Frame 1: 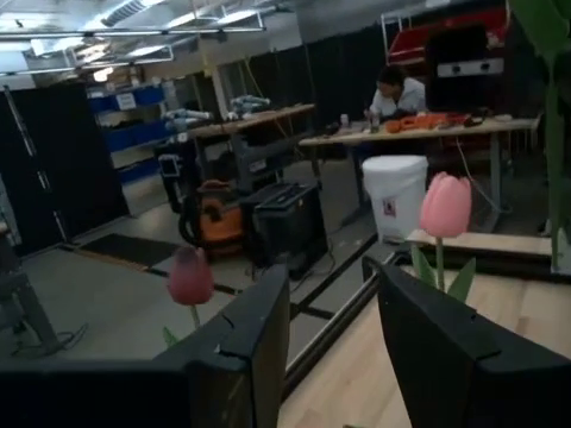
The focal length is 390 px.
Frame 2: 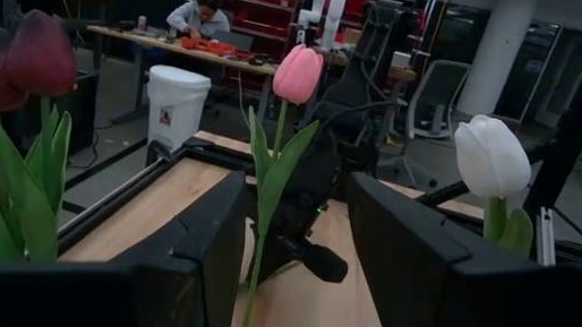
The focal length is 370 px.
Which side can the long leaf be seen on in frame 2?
Left
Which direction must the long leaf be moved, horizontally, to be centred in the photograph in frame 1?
Left
